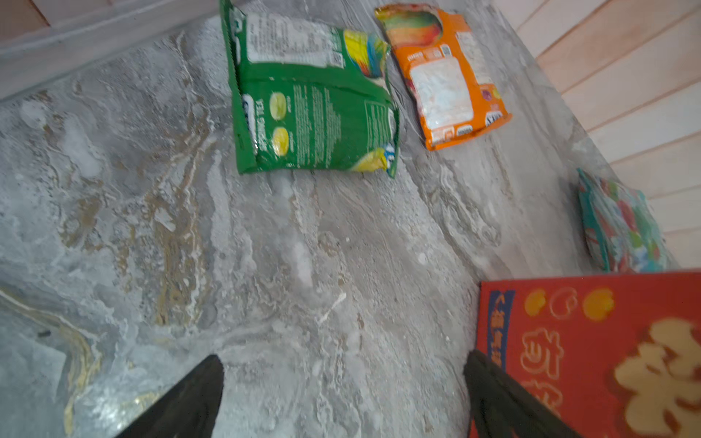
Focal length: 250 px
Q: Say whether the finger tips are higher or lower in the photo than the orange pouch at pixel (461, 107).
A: The finger tips are lower in the photo.
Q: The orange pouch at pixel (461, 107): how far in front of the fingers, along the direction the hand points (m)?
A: About 0.21 m, forward only.
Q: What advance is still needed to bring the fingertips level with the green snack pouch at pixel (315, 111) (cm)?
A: Something like 14 cm.
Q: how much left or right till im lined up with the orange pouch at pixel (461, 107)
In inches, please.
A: 5 in to the right, approximately.
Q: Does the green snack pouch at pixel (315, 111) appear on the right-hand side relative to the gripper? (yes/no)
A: no
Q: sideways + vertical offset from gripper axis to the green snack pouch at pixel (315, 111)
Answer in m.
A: It's 0.02 m to the left and 0.08 m up.
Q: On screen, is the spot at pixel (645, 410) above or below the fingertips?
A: In the 2D image, the spot at pixel (645, 410) is below the fingertips.
